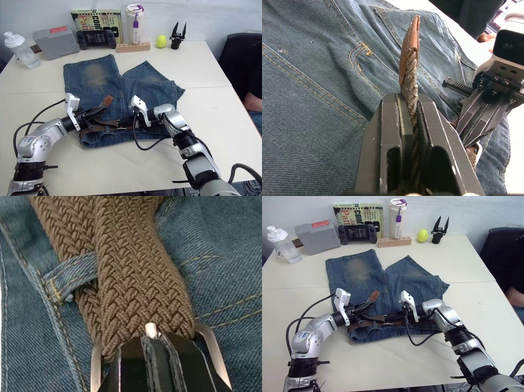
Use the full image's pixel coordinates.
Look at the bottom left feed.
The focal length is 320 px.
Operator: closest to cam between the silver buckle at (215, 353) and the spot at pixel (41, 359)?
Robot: the silver buckle at (215, 353)
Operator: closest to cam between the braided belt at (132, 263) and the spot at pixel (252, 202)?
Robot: the braided belt at (132, 263)
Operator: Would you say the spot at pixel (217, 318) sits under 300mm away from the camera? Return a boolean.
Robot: true
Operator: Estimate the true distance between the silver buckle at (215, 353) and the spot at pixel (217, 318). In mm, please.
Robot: 19mm
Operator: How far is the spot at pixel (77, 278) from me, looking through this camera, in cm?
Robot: 11.6cm
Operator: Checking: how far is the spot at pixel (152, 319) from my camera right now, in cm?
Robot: 9.6cm
